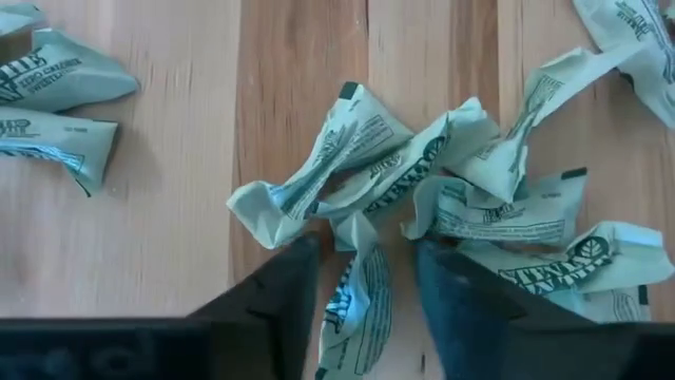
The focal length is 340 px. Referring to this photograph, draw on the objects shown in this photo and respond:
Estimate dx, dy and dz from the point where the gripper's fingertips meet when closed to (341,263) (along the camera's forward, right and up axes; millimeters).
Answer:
(-15, -10, 0)

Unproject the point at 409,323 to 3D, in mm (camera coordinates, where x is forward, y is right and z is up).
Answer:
(93, 19, -35)

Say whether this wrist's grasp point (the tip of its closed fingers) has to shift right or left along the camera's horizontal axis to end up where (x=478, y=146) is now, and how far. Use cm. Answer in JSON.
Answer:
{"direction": "right", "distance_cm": 2.6}

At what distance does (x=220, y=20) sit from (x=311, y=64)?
30 millimetres

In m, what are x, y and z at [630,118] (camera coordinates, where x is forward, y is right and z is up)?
(0.098, 0.085, 0.022)

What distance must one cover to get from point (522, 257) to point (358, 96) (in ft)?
0.199

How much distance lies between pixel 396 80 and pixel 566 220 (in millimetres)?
59

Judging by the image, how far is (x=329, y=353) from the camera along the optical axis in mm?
89

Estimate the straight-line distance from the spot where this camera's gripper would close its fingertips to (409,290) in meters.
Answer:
0.020

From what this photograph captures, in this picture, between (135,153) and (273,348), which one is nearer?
(273,348)

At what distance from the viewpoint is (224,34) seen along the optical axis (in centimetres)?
9.9

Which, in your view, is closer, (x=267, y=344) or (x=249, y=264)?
(x=267, y=344)

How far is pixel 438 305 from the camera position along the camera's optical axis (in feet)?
0.301

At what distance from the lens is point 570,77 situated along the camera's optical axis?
0.093 m

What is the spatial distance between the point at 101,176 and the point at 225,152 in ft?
0.118

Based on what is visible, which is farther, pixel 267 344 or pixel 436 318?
pixel 436 318

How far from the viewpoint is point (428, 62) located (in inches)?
3.87

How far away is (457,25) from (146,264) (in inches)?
4.40

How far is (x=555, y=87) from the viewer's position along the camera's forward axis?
9.3 cm

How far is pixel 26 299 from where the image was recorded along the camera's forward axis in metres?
0.096

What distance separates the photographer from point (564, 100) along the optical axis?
90 mm

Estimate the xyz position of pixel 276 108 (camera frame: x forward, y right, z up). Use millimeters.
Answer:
(98, -18, 25)

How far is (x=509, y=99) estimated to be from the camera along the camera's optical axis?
0.321ft

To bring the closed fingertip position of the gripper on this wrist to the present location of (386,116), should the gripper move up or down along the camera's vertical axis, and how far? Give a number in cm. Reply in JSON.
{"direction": "up", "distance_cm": 4.0}

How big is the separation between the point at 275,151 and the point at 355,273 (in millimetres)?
41
